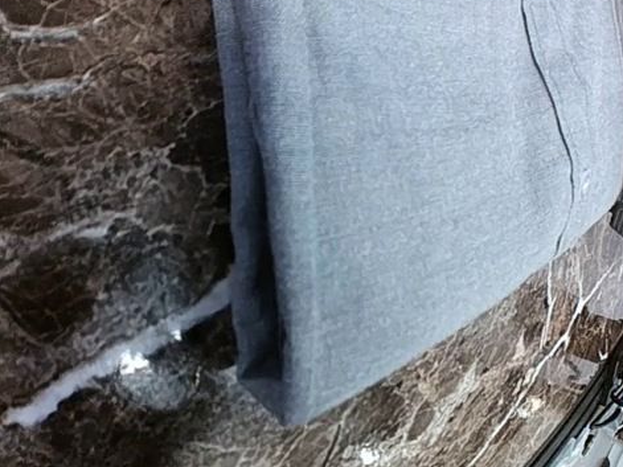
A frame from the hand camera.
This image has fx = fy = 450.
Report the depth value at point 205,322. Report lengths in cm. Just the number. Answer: 9.8
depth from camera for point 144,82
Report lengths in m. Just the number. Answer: 0.081
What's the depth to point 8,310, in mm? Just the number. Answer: 70
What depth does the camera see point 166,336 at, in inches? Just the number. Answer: 3.6
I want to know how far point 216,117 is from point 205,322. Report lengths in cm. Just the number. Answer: 4.5
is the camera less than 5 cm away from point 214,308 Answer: no
